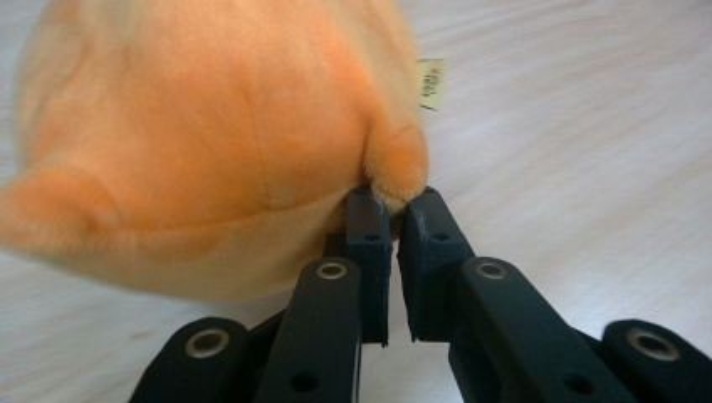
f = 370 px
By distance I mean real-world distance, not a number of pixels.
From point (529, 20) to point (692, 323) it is 17.8 cm.
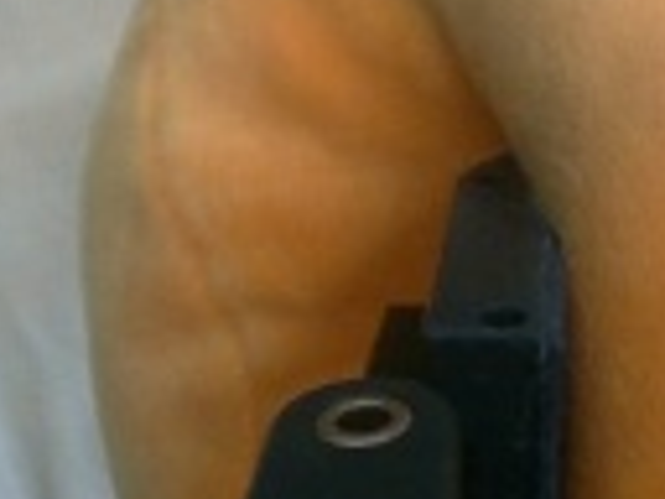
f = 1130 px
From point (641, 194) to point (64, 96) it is 17.6 cm.
